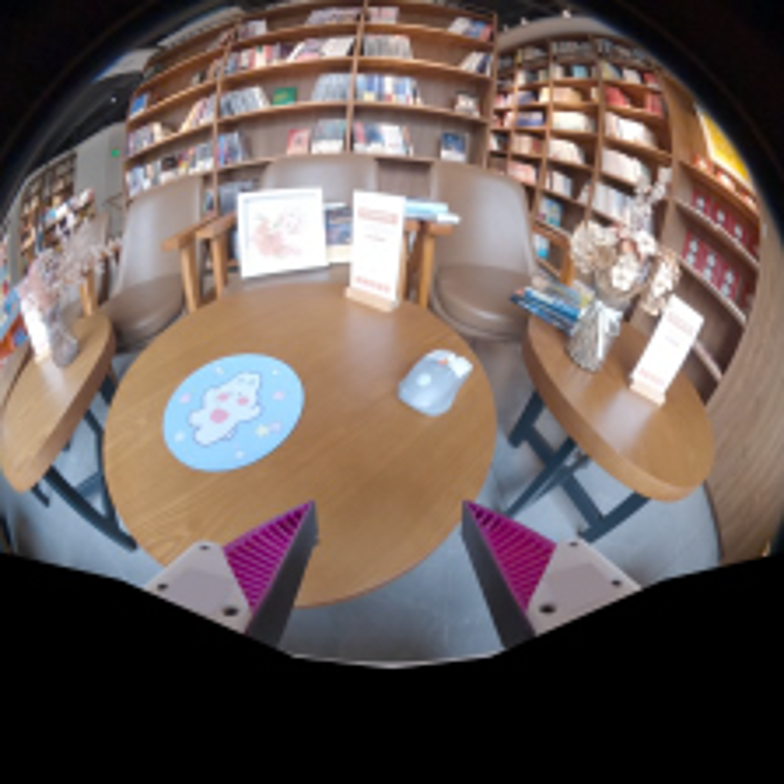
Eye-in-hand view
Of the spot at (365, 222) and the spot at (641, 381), the spot at (365, 222) is higher.
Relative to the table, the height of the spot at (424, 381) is 1.4 in.
